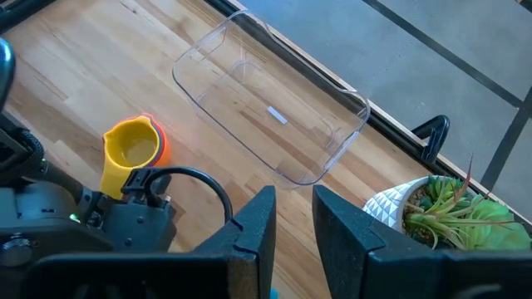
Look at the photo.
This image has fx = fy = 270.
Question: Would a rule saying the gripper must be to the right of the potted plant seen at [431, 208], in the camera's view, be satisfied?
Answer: No.

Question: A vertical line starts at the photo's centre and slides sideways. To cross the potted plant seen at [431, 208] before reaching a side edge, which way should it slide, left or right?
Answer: Right.

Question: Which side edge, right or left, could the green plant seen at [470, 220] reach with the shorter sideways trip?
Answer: Right.

